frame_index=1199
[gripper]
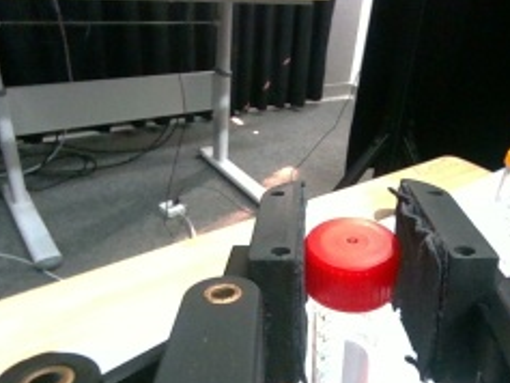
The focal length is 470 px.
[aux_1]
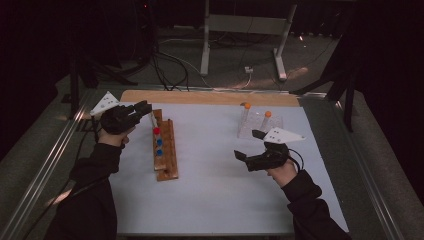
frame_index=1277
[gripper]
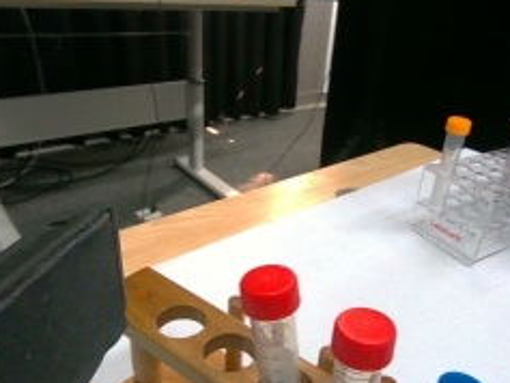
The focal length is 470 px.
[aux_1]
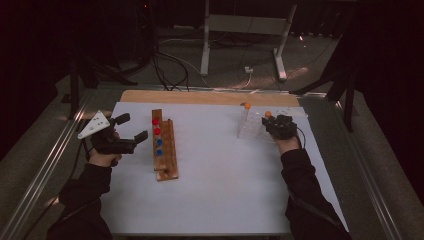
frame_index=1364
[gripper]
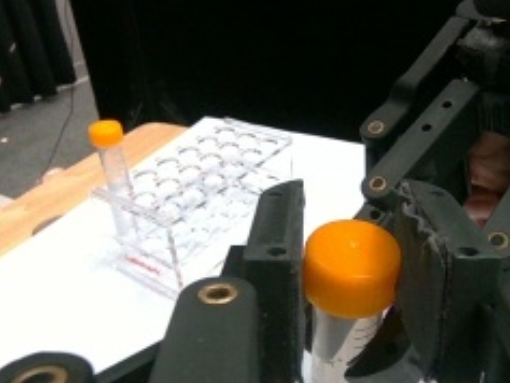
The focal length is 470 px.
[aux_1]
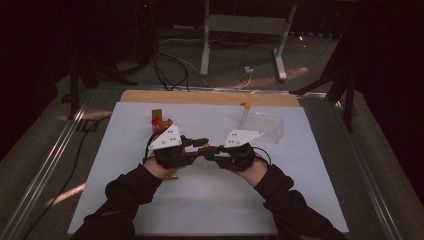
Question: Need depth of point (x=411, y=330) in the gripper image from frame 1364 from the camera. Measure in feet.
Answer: 0.3

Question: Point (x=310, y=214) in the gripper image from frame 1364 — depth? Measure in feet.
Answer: 1.4

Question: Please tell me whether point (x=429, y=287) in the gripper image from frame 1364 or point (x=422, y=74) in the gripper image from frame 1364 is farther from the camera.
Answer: point (x=422, y=74) in the gripper image from frame 1364

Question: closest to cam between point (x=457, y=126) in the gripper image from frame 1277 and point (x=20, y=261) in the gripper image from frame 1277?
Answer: point (x=20, y=261) in the gripper image from frame 1277

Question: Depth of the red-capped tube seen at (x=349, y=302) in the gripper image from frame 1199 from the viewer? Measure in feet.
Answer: 0.3

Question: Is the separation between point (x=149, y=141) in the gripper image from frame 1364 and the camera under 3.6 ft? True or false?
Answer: True

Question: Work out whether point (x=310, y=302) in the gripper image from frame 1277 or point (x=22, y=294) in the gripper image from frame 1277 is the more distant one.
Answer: point (x=310, y=302) in the gripper image from frame 1277

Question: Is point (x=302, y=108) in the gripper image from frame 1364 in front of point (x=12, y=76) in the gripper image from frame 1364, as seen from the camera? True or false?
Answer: True

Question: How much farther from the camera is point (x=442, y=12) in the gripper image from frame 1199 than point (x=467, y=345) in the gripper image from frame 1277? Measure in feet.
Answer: 3.5

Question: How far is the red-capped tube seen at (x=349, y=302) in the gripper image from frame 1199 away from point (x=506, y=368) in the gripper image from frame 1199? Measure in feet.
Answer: 0.1

